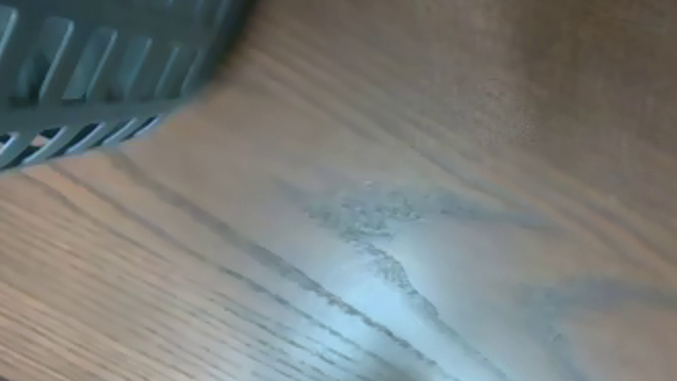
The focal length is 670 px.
3D distance between the surface at (x=153, y=217) and the surface at (x=359, y=246) - 10.3 centimetres
depth margin the surface at (x=126, y=355) over the surface at (x=587, y=239) - 5.9 centimetres
the surface at (x=153, y=217) distance from viewpoint - 33.7 centimetres
the surface at (x=173, y=48) camera depth - 26.5 centimetres
